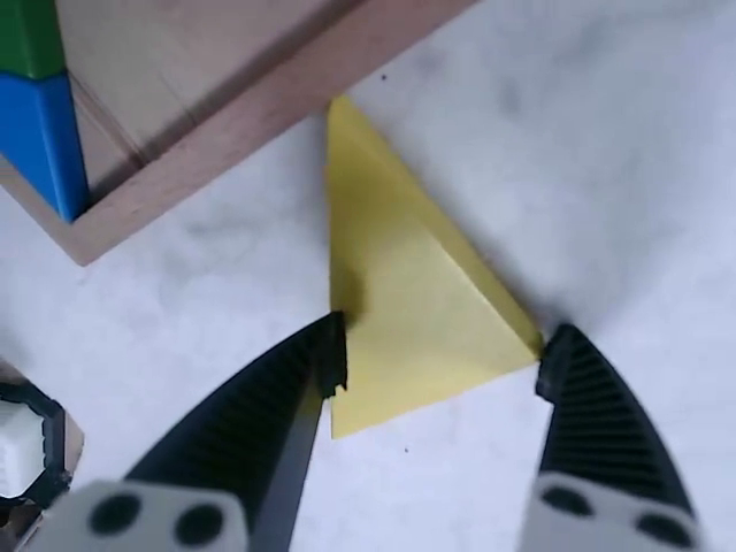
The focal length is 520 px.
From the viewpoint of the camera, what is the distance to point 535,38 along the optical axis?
0.096 metres

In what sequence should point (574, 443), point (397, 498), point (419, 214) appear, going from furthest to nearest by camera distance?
point (397, 498) → point (419, 214) → point (574, 443)

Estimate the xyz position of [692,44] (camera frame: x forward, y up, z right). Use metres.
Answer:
(0.088, 0.040, 0.054)

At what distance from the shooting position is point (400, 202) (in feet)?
0.386

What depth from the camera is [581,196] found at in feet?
0.355

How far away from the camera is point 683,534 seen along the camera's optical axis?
7.3cm

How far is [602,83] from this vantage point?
96mm

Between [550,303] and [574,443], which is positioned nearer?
[574,443]

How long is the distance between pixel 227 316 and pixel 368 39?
3.88 inches

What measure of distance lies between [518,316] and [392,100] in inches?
2.33

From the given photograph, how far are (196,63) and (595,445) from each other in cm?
11.6

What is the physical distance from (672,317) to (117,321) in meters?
0.173

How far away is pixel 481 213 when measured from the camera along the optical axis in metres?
0.118

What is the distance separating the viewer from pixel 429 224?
11.9 centimetres

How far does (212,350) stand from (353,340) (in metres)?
0.062

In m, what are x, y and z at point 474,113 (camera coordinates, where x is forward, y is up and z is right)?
(0.107, 0.034, 0.020)

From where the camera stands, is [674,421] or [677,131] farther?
[674,421]

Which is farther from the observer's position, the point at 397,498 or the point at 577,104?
the point at 397,498

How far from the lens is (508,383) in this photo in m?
0.140

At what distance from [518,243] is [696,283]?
0.122ft

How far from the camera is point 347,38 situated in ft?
0.333

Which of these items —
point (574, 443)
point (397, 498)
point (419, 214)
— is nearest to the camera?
point (574, 443)

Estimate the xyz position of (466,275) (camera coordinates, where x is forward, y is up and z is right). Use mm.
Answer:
(122, 0, 21)
